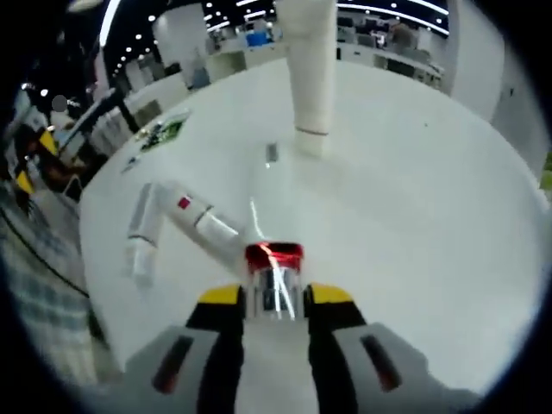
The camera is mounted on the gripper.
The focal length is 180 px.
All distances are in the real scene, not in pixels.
The distance of the spot at x=323, y=210 from the spot at x=128, y=151 is about 49.5 centimeters.
The range from the camera to the spot at x=167, y=273 is 14.6 centimeters.
The extra depth of the spot at x=134, y=116 over the spot at x=323, y=210 is 104.4 centimeters.
The camera sees the spot at x=128, y=151 at a depth of 34.6 centimeters.
